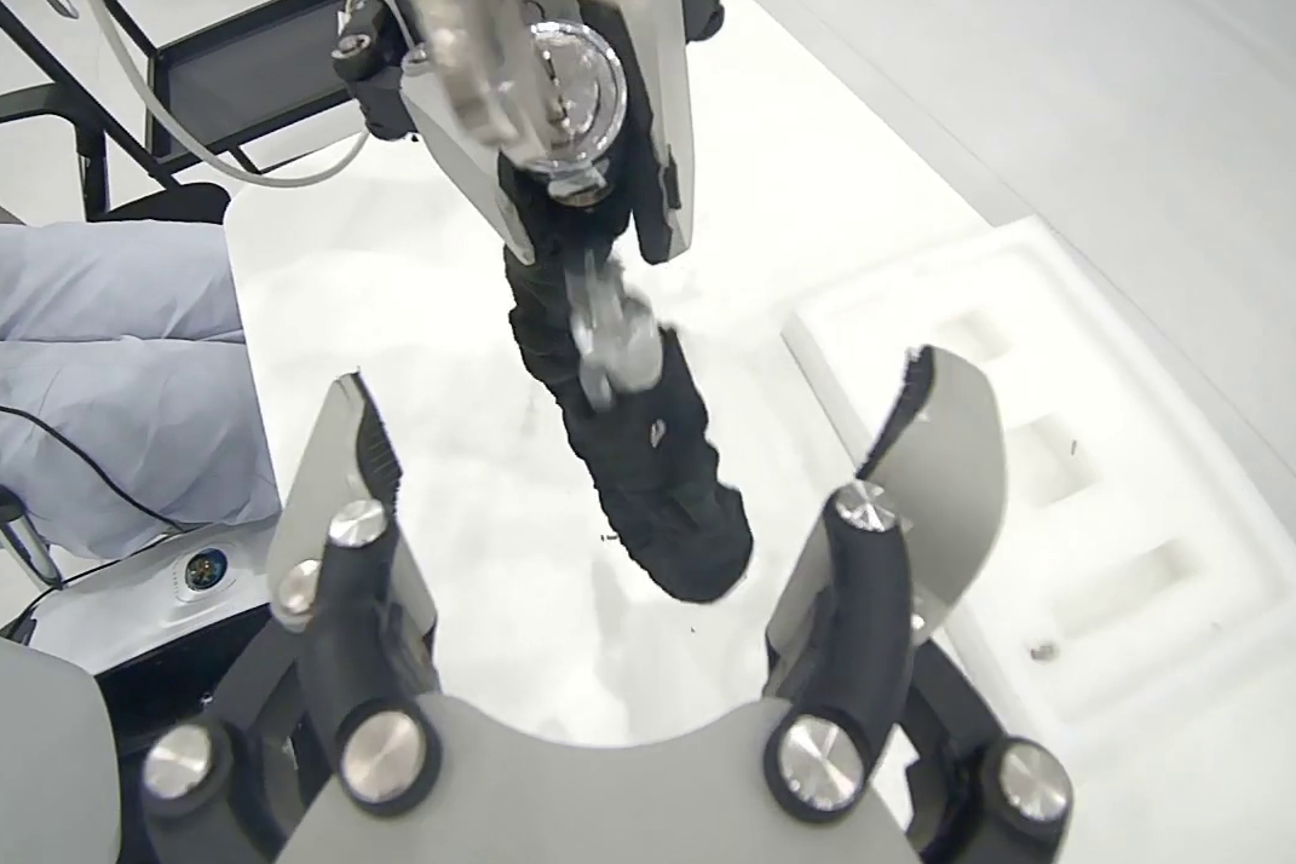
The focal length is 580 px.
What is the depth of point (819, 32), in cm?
151.7
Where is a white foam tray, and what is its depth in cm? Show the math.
Position in the image: (1140, 572)
Edge pixels: (903, 262), (1187, 696)
Size in pixels = √((1187 − 903)² + (696 − 262)²) = 519 px
Physical size ≈ 30.7 cm
Distance from the camera = focal length × physical size ÷ size in pixels = 580 × 30.7 ÷ 519 = 34.3 cm
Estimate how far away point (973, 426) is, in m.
0.092
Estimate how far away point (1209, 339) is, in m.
1.028
